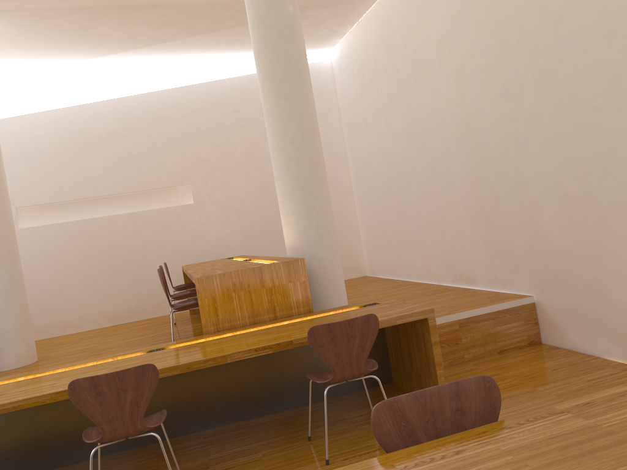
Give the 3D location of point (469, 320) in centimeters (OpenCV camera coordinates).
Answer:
(118, 64, 408)

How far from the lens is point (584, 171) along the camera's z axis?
3541 mm

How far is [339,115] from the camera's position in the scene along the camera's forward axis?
7.74 m

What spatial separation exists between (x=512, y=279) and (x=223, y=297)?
2.40 m

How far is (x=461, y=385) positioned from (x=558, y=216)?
108 inches

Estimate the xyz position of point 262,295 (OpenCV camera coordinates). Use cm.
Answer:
(-34, 41, 369)

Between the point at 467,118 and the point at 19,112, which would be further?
the point at 19,112

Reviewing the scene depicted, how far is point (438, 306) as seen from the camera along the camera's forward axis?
444 cm

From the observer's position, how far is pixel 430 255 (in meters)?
5.81

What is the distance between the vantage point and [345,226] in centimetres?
771

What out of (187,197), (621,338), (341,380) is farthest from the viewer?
(187,197)

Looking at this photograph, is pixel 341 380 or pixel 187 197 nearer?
pixel 341 380

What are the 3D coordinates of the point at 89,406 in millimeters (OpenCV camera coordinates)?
(-995, 761, 2415)

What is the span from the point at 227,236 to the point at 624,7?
17.3 ft

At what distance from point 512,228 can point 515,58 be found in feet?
4.28

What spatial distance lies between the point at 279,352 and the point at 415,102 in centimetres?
315

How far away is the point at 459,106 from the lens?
4810mm

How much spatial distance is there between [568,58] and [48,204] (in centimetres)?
606

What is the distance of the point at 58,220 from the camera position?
6.94 meters

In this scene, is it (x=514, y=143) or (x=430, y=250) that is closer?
(x=514, y=143)

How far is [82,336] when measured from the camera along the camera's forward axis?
6.31 meters

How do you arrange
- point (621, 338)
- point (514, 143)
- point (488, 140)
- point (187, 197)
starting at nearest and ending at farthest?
point (621, 338) → point (514, 143) → point (488, 140) → point (187, 197)

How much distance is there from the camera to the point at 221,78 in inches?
293
